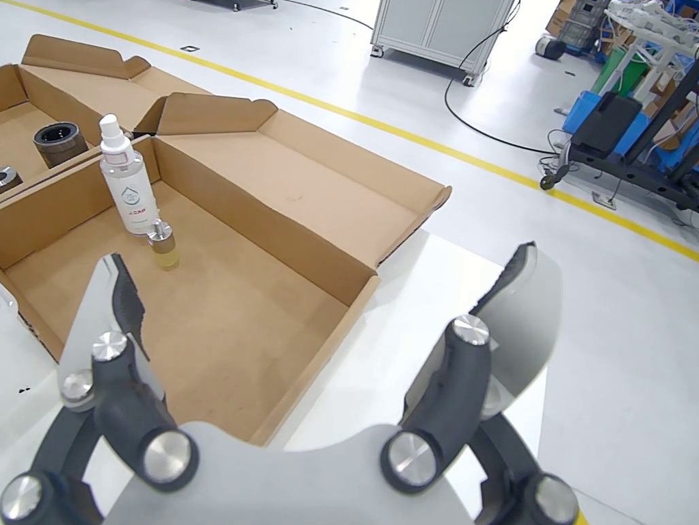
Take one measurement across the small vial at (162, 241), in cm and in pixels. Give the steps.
True size ≈ 5.7 cm
Edges: (154, 219), (172, 268)
Size in the image = sqrt((172 - 154)^2 + (268 - 219)^2) = 52 px
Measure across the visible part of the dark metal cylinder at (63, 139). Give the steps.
True size ≈ 5.0 cm
Edges: (39, 151), (80, 132)
Size in the image = sqrt((80 - 39)^2 + (151 - 132)^2) = 45 px
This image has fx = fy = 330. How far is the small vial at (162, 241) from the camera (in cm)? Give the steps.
Distance = focal length * true size / size in the image = 330 * 5.7 / 52 = 36.2 cm
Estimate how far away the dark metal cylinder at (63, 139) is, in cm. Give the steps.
Distance = focal length * true size / size in the image = 330 * 5.0 / 45 = 36.7 cm
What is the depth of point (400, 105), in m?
2.17
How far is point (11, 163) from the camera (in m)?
0.44
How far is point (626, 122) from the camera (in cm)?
165.1
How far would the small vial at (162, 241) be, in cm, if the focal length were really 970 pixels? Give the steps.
Distance = focal length * true size / size in the image = 970 * 5.7 / 52 = 106.3 cm
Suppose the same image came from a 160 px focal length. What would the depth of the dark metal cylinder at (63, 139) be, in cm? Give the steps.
Distance = focal length * true size / size in the image = 160 * 5.0 / 45 = 17.8 cm
